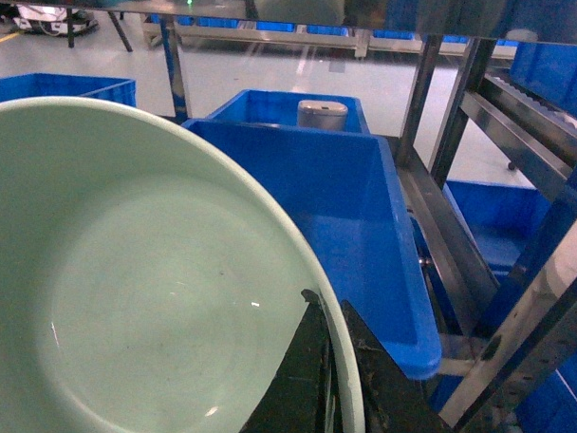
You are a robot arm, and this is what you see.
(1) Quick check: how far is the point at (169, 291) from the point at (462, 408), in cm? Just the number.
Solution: 61.6
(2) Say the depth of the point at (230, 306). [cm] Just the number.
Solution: 11.2
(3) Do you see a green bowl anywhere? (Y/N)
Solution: Y.
